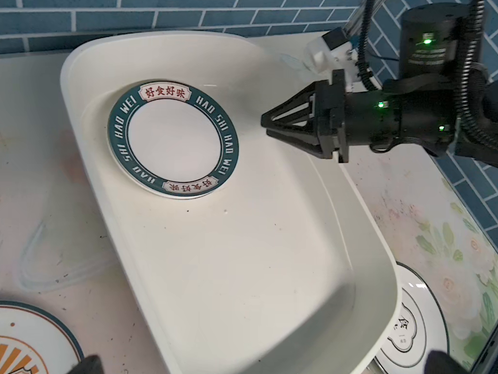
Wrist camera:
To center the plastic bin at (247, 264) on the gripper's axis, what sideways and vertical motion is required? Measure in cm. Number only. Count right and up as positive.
(-1.7, -20.9)
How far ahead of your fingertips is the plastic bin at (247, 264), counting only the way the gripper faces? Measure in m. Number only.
0.288
